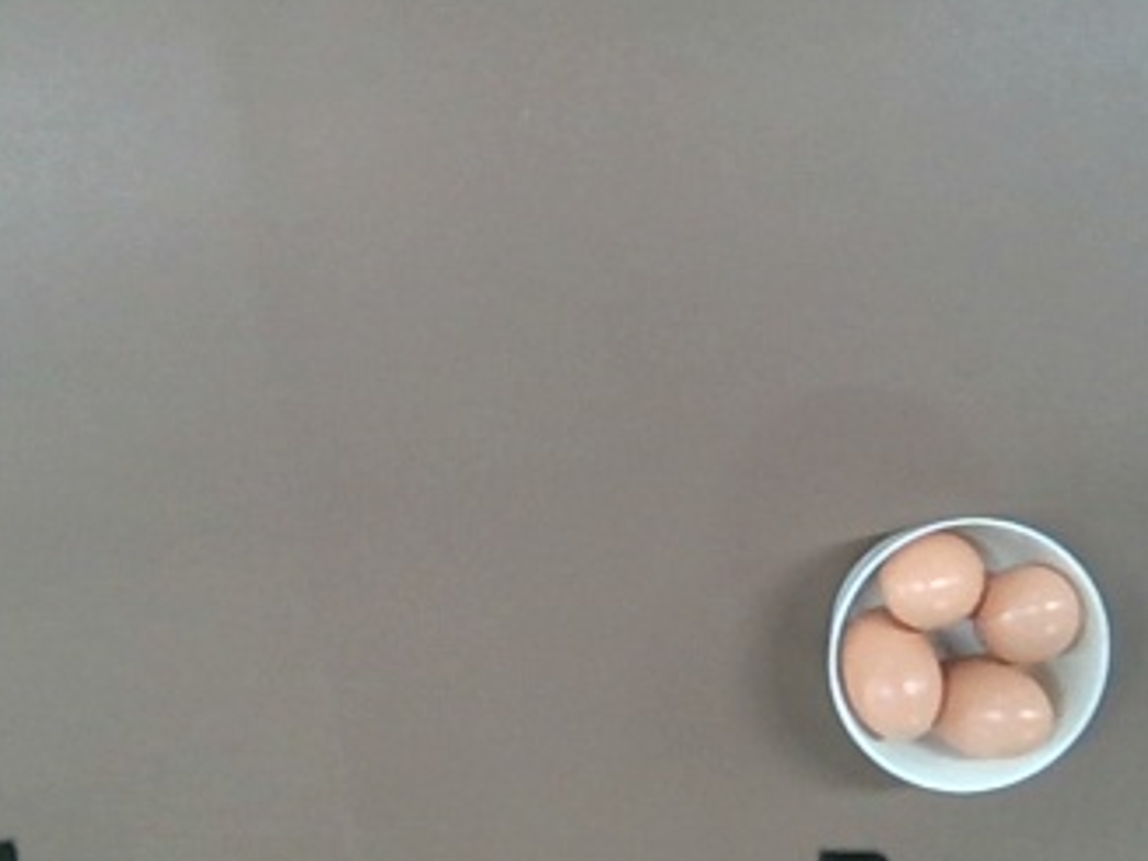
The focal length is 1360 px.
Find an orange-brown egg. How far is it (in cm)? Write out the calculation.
Pixel: (887, 663)
Edges: (890, 621), (890, 740)
Apparent size = 740 - 621 = 119 px
Real size ≈ 4.9 cm
Depth = focal length · real size / apparent size = 1360 · 4.9 / 119 = 56.0 cm
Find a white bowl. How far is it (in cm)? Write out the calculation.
Pixel: (1076, 677)
Edges: (967, 519), (967, 792)
Apparent size = 792 - 519 = 273 px
Real size ≈ 11.5 cm
Depth = focal length · real size / apparent size = 1360 · 11.5 / 273 = 57.3 cm
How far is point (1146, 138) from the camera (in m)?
0.59
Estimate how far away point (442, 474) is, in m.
0.60
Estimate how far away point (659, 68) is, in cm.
58.3
